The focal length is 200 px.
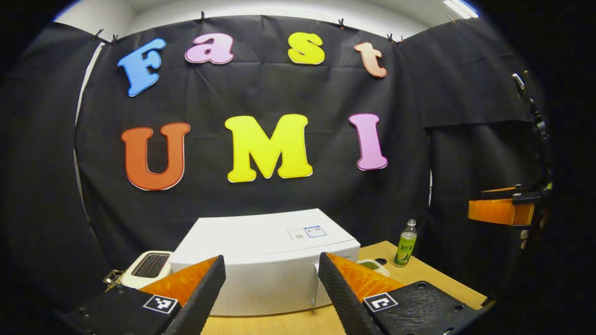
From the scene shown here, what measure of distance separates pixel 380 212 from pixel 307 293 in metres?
0.618

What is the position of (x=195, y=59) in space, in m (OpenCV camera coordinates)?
(-0.405, -0.522, 0.594)

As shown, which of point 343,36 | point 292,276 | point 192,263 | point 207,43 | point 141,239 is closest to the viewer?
point 192,263

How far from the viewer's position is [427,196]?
2.778 feet

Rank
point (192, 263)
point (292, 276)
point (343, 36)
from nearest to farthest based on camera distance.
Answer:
point (192, 263) → point (292, 276) → point (343, 36)

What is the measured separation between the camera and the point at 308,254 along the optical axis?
33.0 centimetres

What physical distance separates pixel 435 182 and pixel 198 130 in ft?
3.643

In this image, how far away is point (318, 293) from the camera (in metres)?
0.353

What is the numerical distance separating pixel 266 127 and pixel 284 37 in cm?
52.6

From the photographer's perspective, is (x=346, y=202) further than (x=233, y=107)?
Yes

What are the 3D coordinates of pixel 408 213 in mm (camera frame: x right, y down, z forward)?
(569, 256, 840)

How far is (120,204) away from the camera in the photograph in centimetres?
49.5

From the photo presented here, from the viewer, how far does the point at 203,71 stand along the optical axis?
24.16 inches

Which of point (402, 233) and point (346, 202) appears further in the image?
point (346, 202)

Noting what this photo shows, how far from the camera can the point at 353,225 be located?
79.3cm

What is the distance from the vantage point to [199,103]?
619 mm

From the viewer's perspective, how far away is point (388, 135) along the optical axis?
0.848m

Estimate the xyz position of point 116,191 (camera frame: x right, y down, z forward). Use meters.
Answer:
(-0.694, 0.098, 0.490)

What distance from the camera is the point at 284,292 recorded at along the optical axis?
325 mm

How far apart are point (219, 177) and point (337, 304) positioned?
64.4cm

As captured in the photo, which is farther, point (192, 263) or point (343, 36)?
point (343, 36)

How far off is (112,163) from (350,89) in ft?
3.573

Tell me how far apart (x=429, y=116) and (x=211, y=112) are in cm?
104.6
